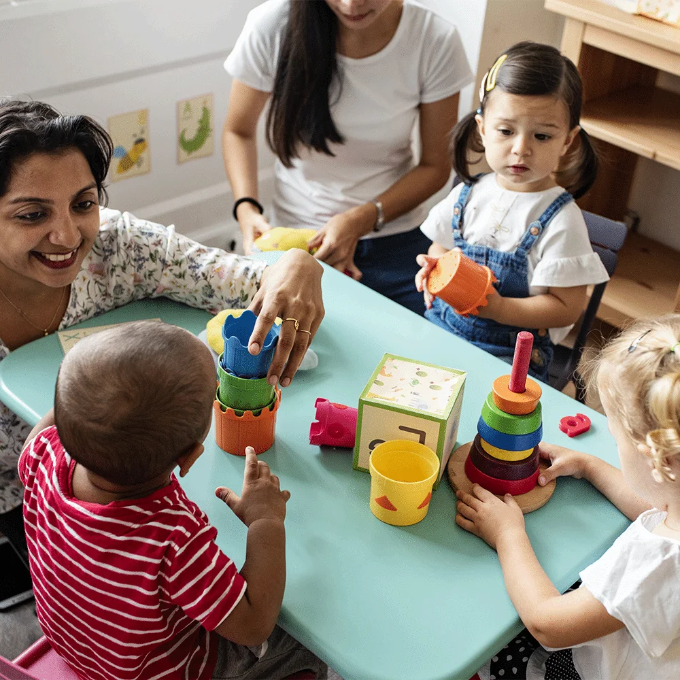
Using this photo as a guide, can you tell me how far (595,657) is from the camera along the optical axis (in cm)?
109

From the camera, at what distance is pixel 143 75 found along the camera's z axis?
256 cm

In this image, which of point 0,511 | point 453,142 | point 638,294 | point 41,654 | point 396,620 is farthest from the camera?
point 638,294

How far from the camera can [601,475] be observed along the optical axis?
1.17 metres

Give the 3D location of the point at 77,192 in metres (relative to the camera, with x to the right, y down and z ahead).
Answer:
(-0.43, -0.24, 1.34)

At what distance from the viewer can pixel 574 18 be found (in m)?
2.25

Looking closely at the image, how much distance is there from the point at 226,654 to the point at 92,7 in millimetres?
1898

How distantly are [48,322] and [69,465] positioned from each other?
0.52 meters

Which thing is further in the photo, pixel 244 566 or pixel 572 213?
pixel 572 213

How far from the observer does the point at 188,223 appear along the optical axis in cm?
299

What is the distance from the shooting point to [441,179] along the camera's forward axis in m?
2.20

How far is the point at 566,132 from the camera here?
5.44 ft

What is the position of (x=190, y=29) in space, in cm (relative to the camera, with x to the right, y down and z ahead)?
(-48, -99, 261)

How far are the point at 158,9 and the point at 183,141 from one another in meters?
0.45

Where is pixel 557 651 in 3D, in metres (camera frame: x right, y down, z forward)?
(0.31, 0.45, 1.17)

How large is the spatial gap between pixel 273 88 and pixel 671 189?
1.40m

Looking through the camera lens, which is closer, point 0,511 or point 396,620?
point 396,620

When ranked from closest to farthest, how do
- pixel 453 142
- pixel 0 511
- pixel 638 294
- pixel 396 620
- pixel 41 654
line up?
1. pixel 396 620
2. pixel 41 654
3. pixel 0 511
4. pixel 453 142
5. pixel 638 294

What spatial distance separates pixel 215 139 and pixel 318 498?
204cm

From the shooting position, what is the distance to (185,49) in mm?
2629

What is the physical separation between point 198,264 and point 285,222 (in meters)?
0.80

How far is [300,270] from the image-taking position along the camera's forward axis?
141 centimetres

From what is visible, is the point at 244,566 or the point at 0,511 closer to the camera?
the point at 244,566
